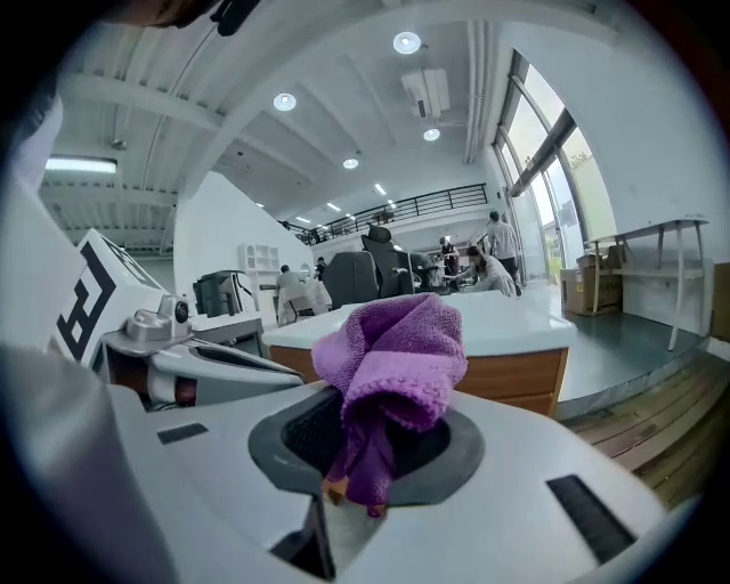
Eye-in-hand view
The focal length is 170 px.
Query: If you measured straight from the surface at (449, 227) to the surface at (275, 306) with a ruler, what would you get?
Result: About 574.3 cm
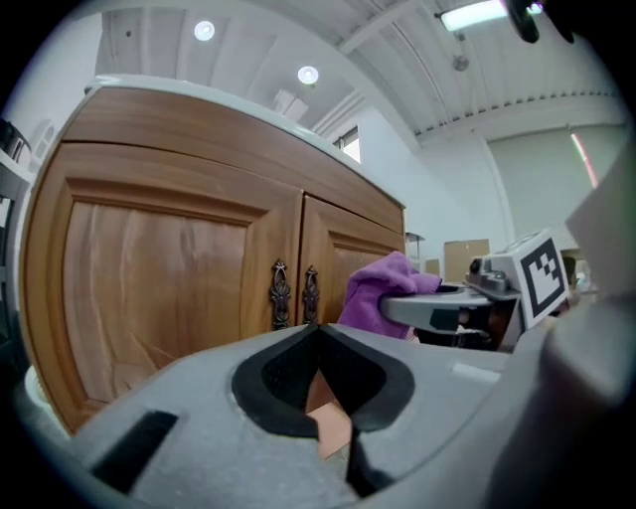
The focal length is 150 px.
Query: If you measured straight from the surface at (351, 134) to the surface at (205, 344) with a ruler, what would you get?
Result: About 538.0 cm
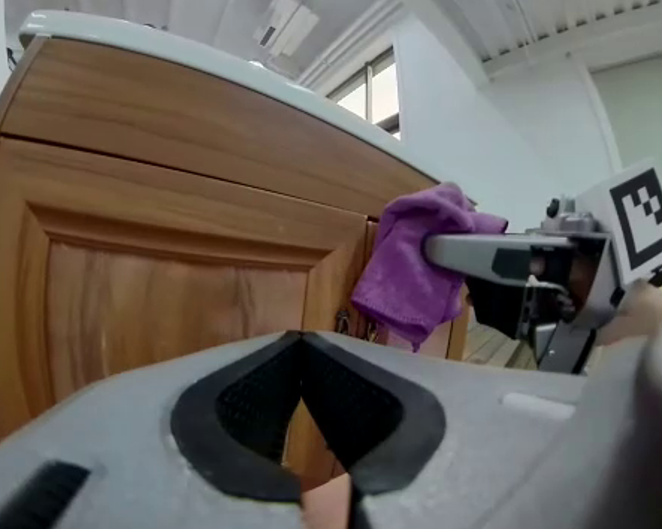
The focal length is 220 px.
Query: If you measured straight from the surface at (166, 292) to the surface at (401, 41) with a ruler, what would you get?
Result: About 468.2 cm
